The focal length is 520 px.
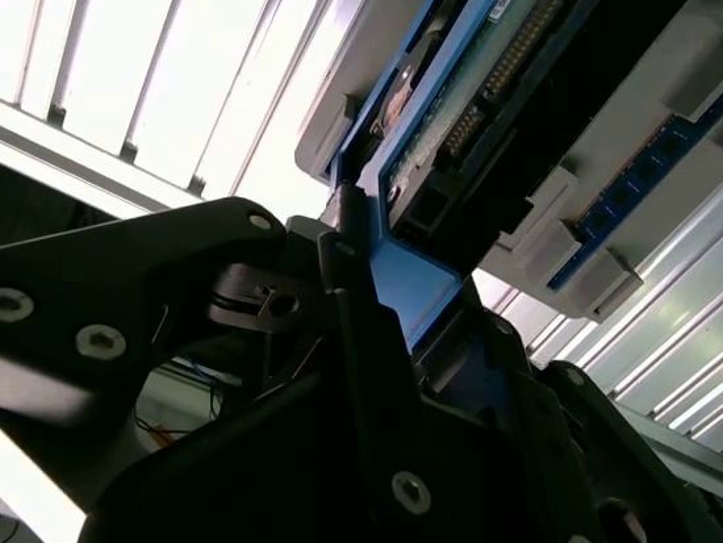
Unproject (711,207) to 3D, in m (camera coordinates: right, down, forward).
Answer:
(0.200, -0.037, 0.296)

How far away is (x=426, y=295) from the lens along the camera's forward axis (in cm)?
13.2

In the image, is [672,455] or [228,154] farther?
[672,455]

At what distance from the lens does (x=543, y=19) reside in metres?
0.11

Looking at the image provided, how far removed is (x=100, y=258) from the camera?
8.2cm

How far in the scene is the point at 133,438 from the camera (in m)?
0.07

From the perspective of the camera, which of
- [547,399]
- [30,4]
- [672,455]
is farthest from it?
[672,455]

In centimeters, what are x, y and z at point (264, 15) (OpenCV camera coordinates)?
(-4.6, -12.3, 24.8)

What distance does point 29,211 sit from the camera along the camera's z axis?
3.936 feet

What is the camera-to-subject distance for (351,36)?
25.2 centimetres

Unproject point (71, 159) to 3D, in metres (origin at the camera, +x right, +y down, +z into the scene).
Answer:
(-0.163, -0.063, 0.289)

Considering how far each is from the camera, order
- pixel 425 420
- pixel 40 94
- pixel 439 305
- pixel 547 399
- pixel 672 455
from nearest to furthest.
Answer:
1. pixel 425 420
2. pixel 547 399
3. pixel 439 305
4. pixel 40 94
5. pixel 672 455

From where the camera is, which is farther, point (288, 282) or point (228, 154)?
point (228, 154)

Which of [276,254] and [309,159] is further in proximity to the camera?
[309,159]

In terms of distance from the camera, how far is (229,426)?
7.0 cm

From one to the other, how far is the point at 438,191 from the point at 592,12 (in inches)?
1.86

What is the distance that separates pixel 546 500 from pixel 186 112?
0.26 meters

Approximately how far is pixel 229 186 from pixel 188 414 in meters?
1.19

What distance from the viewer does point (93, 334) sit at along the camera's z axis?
69mm

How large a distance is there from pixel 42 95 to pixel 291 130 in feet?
0.43

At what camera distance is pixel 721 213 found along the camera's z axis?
0.981 feet

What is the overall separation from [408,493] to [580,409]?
62 mm
